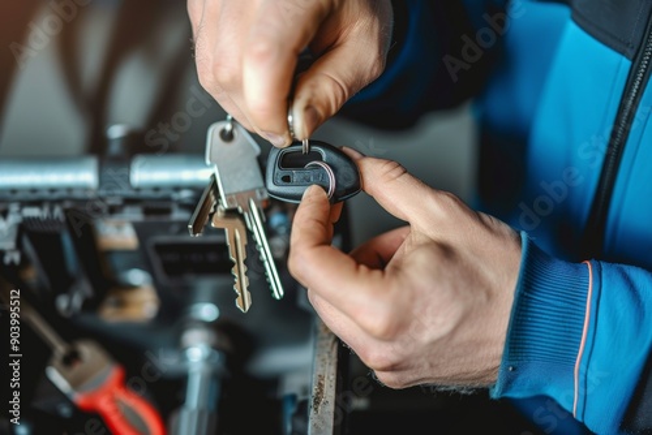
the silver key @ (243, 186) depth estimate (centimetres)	46.8
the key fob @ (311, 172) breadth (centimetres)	2.9
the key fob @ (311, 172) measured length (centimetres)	4.4
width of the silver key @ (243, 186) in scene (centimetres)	2.2
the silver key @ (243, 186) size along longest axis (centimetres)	9.1
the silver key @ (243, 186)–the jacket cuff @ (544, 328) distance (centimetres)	15.8
